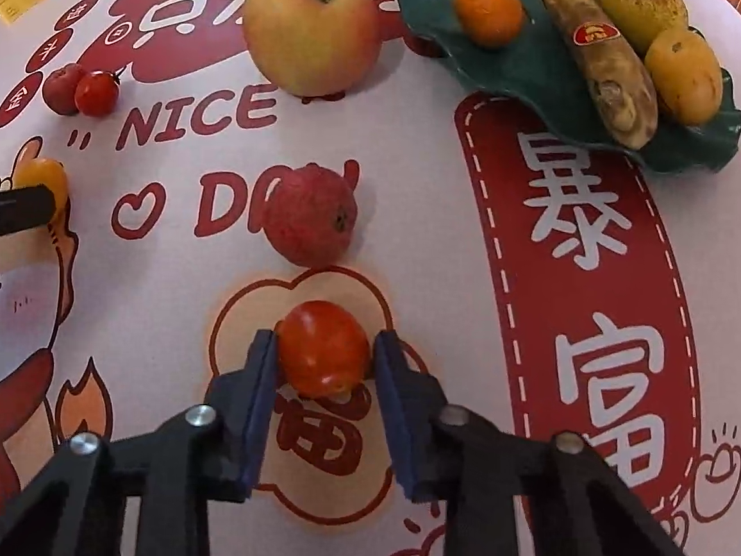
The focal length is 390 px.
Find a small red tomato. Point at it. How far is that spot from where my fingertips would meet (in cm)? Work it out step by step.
Where the fingertips would meet: at (328, 346), depth ≈ 12.9 cm
Small red tomato: at (324, 343), depth ≈ 11.1 cm
Forward = object depth - fingertip depth = 11.1 - 12.9 = -1.8 cm
Right of the fingertips ≈ -0.1 cm
Down from the fingertips ≈ -0.6 cm
Straight-line distance = √(forward² + right² + down²) = √((-1.8)² + (-0.1)² + (-0.6)²) = 1.9 cm
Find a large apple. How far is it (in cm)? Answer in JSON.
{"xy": [311, 29], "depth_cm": 14.2}
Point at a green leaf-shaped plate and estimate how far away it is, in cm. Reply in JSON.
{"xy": [535, 67], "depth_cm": 16.9}
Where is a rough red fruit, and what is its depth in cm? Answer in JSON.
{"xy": [315, 215], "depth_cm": 12.4}
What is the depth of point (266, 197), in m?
0.162
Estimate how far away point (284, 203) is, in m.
0.127
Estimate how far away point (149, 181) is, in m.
0.174
